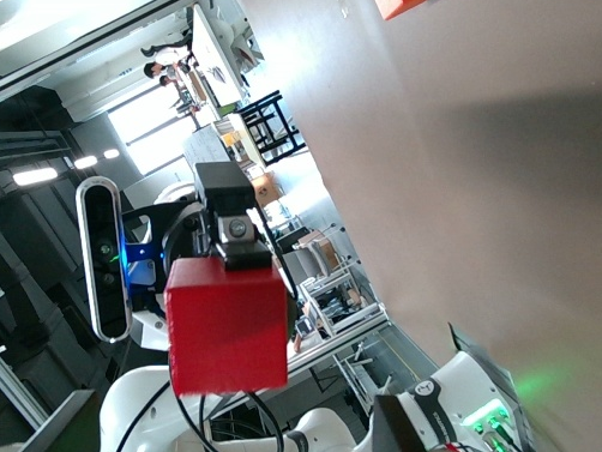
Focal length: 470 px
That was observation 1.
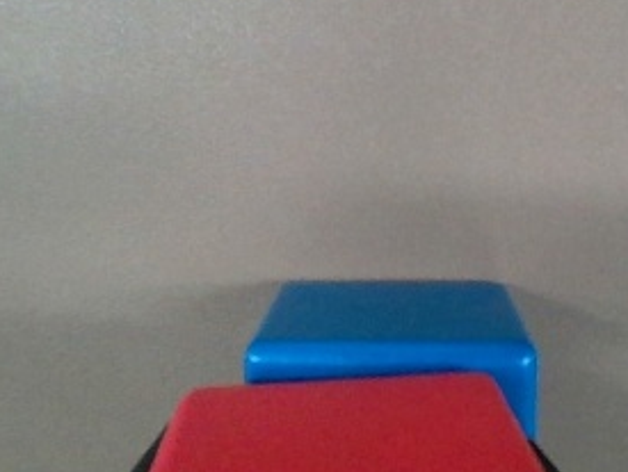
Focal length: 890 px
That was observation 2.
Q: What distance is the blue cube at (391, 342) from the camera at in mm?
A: 154 millimetres
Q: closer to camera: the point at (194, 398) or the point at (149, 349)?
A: the point at (194, 398)
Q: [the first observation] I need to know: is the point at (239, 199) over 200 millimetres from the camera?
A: yes
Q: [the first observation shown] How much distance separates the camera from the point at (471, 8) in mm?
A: 439 millimetres
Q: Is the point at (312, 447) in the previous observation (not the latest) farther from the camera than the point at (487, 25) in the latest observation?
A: yes
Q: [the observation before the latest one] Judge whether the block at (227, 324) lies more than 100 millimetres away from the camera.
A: yes
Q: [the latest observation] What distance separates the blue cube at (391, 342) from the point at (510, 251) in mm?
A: 52 millimetres
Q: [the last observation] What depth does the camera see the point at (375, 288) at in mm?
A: 191 millimetres
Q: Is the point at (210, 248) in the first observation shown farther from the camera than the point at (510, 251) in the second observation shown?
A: yes
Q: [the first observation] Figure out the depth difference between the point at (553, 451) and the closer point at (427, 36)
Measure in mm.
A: 251 millimetres
